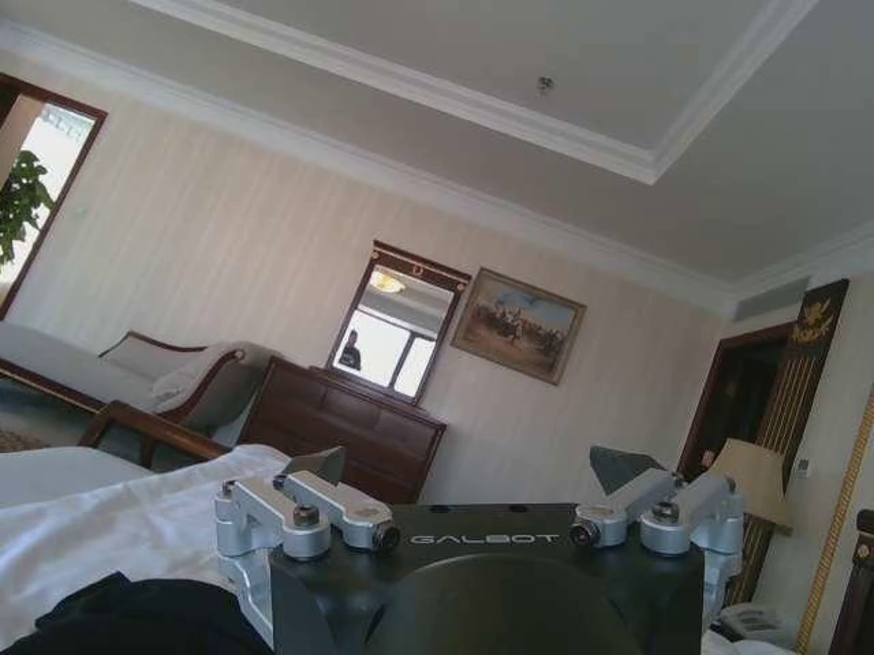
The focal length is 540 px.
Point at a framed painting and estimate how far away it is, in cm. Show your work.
Location: (520, 326)
Edges: (466, 306), (571, 345)
Size in pixels = sqrt((571 - 466)^2 + (345 - 306)^2) = 112 px
True size ≈ 78.5 cm
Distance = focal length * true size / size in pixels = 540 * 78.5 / 112 = 378.5 cm
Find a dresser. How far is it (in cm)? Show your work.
Location: (307, 410)
Edges: (257, 397), (429, 466)
Size in pixels = sqrt((429 - 257)^2 + (466 - 397)^2) = 185 px
True size ≈ 113.7 cm
Distance = focal length * true size / size in pixels = 540 * 113.7 / 185 = 331.9 cm
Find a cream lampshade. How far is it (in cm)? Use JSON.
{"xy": [751, 464], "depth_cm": 231.4}
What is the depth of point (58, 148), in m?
4.22
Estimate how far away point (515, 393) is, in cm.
374.3
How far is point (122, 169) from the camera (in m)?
4.02
